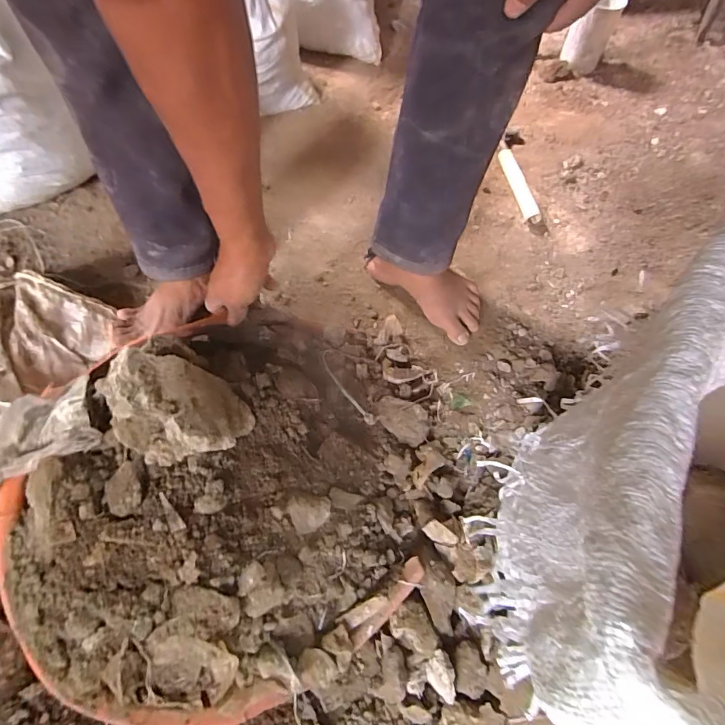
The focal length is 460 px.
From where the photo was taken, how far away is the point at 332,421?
1.847 ft

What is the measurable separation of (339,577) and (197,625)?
0.481ft

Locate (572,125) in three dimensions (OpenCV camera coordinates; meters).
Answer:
(0.439, -0.495, 0.952)

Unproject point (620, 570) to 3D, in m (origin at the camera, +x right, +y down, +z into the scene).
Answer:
(0.081, 0.066, 0.144)

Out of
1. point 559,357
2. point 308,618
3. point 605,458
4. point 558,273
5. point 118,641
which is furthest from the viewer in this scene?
point 558,273

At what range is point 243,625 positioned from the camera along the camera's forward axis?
0.43m

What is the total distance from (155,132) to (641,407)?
0.53 m

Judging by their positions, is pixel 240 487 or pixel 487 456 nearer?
pixel 240 487

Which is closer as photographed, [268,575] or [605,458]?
[605,458]

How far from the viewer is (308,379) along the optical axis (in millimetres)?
563

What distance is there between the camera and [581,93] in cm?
99.1

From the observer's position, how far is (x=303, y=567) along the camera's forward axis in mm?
473

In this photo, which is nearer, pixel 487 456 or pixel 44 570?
pixel 44 570

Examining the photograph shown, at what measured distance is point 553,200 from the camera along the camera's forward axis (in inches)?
33.98

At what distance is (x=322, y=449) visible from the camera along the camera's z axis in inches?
21.08

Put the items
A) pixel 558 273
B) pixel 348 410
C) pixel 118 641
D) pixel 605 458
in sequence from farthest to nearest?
pixel 558 273 → pixel 348 410 → pixel 118 641 → pixel 605 458

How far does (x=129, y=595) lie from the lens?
41.2 centimetres

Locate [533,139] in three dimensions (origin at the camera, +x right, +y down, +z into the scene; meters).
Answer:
(0.353, -0.462, 0.944)

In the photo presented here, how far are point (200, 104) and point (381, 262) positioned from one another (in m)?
0.43

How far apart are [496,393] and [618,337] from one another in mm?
392

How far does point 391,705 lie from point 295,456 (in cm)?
29.1

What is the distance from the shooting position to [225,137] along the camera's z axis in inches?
14.70

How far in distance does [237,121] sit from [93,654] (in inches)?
18.29
